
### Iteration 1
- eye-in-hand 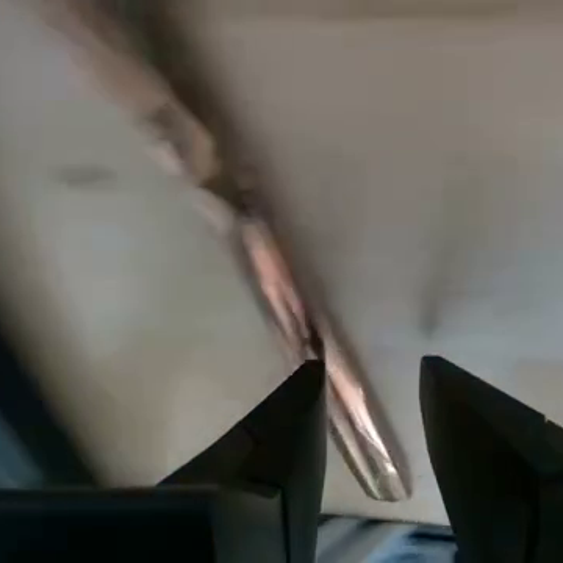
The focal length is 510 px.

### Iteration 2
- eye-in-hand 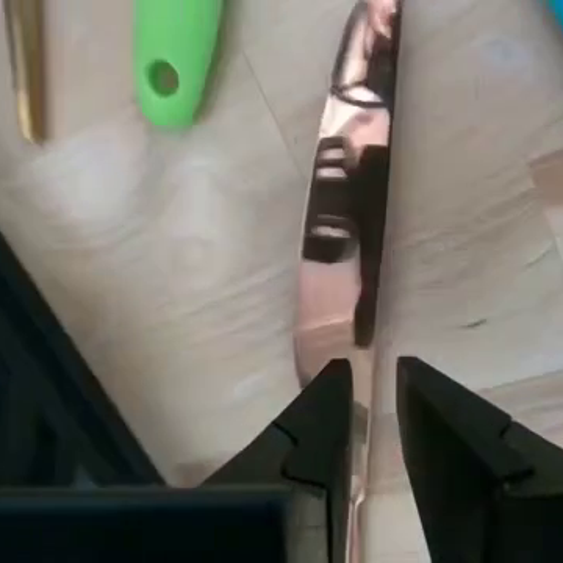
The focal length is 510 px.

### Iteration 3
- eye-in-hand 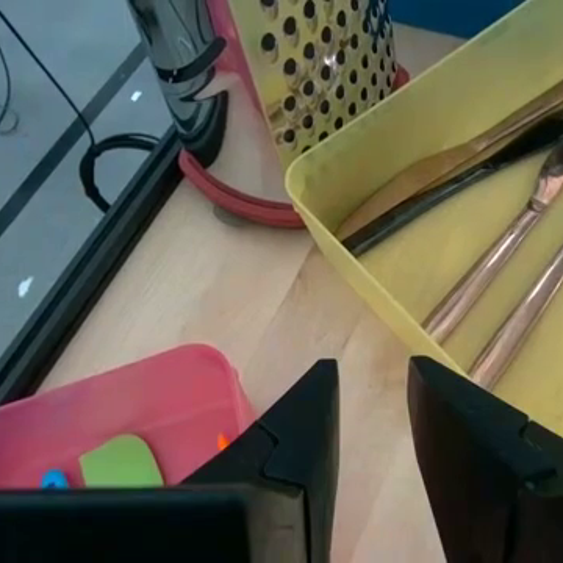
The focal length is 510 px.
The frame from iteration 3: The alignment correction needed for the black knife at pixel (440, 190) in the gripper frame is 0.064 m to the right and 0.004 m up.
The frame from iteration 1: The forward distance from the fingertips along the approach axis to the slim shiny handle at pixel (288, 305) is 0.006 m.
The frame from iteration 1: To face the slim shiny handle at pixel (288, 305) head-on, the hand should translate 0.017 m to the left and 0.014 m up.
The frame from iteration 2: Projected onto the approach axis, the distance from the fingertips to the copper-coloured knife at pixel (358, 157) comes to 0.014 m.
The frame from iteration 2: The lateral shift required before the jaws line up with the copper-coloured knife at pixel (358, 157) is 0.002 m to the left.
